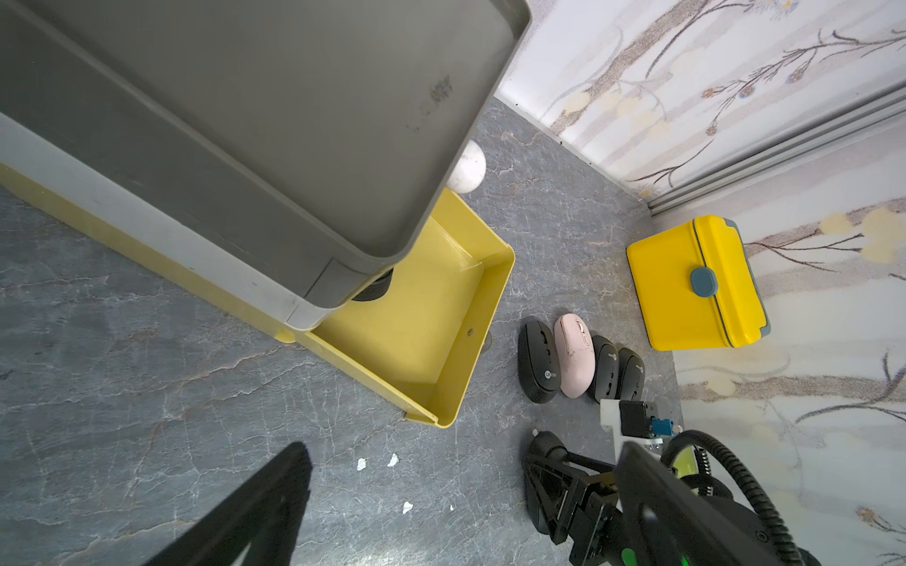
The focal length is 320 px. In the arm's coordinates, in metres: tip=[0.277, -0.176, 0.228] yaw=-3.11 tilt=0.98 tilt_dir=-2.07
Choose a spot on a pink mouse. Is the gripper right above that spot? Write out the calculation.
Pink mouse: at (571, 331)
Spot straight below the gripper: (303, 419)
Offset right in the image ~ 0.328 m
Offset up in the image ~ 0.096 m
Image right, in the arm's axes = (cos(yaw), sin(yaw)) = (cos(-3.11), sin(-3.11)) = (-1.000, -0.032)
Image up, in the arm's axes = (-sin(yaw), cos(yaw)) = (0.032, -1.000)
Move = offset right * image right + offset up * image up = 0.328 * (-1.000, -0.032) + 0.096 * (0.032, -1.000) = (-0.325, -0.106) m
New position = tip + move = (0.277, -0.176) + (-0.325, -0.106) = (-0.048, -0.282) m
Distance to move = sqrt((-0.325)**2 + (-0.106)**2) = 0.342 m
Lined up (within 0.02 m)? 0.342 >= 0.02, so no
